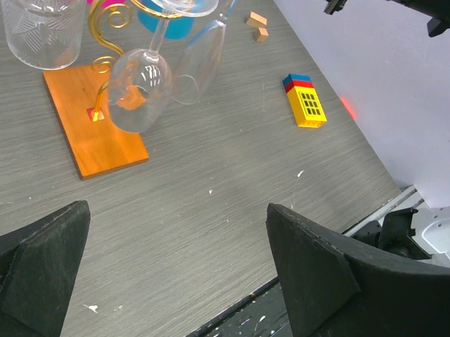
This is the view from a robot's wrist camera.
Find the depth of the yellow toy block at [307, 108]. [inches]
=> 28.5 inches
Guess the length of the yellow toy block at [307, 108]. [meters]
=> 0.106 meters
